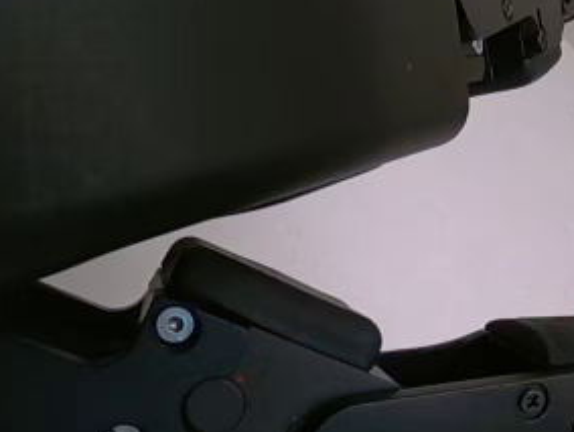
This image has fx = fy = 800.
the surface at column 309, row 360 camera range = 8 cm
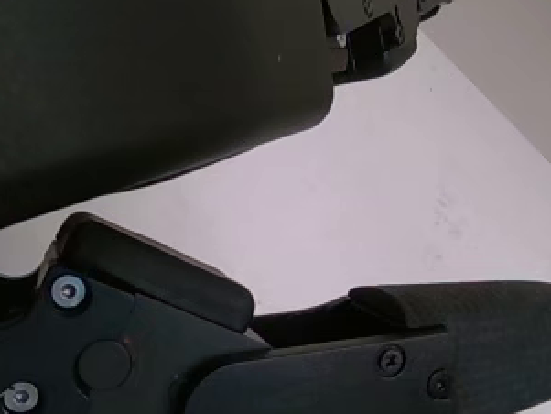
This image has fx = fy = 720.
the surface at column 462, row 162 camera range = 39 cm
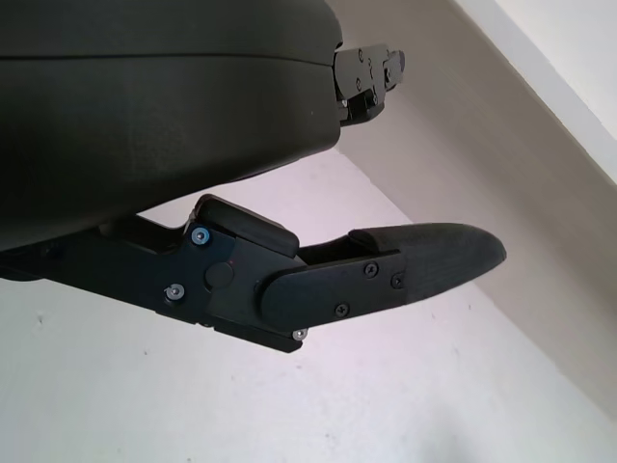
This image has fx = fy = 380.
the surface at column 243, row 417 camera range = 21 cm
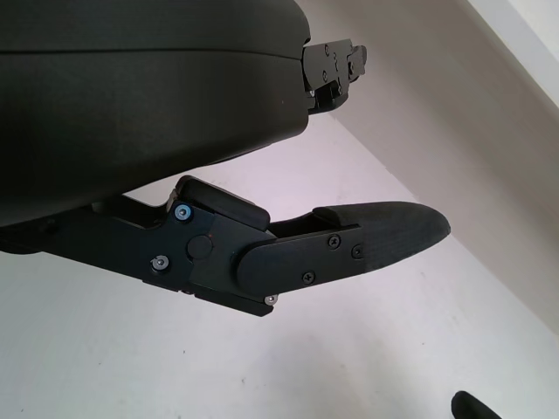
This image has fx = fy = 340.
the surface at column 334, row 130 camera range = 42 cm
